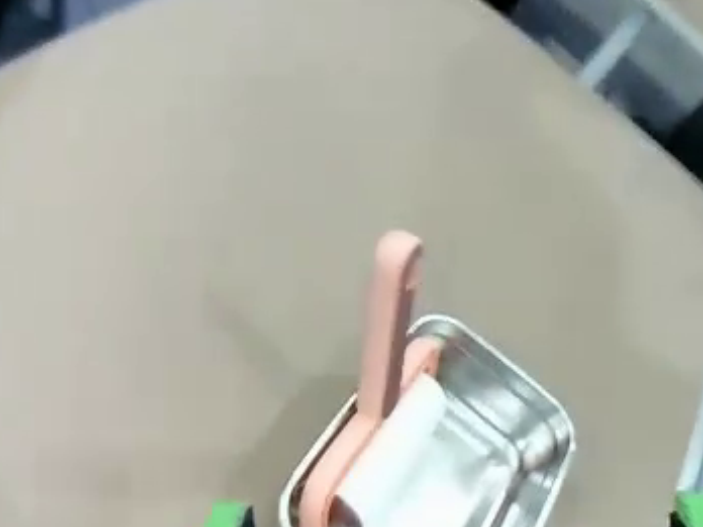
(1) Looking at this photo, what's the depth of point x=344, y=186?
Solution: Approximately 0.556 m.
(2) Looking at this photo, what's the depth of point x=178, y=108?
Solution: Approximately 0.539 m.
(3) Looking at this photo, what's the depth of point x=596, y=257?
Solution: Approximately 0.630 m.
(4) Looking at this photo, what's the depth of point x=459, y=251?
Solution: Approximately 0.565 m.
